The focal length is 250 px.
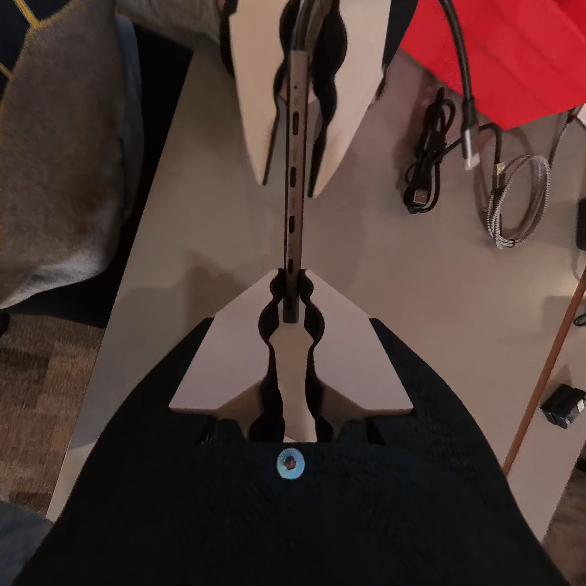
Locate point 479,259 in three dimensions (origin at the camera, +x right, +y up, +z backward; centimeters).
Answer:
(24.4, 4.4, -32.1)

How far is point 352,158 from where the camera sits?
0.856 feet

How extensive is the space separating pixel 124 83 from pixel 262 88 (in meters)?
0.271

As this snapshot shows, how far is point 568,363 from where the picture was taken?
0.393 m

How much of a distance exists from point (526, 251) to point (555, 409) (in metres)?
0.254

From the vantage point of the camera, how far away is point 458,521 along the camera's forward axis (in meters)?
0.043

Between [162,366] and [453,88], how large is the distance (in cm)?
38.5

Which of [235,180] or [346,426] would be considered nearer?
[346,426]

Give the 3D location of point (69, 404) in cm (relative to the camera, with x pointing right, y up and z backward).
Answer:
(-78.7, -39.4, -86.6)

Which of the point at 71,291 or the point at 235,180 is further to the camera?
the point at 71,291

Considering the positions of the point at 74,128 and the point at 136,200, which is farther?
the point at 136,200

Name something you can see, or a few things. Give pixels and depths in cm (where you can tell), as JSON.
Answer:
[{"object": "bundled black cable", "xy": [425, 158]}, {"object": "silver plug", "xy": [471, 139], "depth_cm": 18.7}, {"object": "small black adapter", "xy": [564, 409], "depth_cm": 37.4}, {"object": "hub", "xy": [294, 222], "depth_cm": 11.9}, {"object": "coiled silver braided cable", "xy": [513, 203]}, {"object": "white table", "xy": [380, 285], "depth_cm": 29.1}]

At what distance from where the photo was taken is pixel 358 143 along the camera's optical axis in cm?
26.1

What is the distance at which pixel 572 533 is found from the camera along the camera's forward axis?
1.752 metres

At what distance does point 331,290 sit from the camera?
11.3 cm

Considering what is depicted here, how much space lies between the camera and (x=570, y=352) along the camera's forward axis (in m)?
0.391

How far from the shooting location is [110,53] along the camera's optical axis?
22.2cm

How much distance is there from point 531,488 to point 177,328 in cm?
61.8
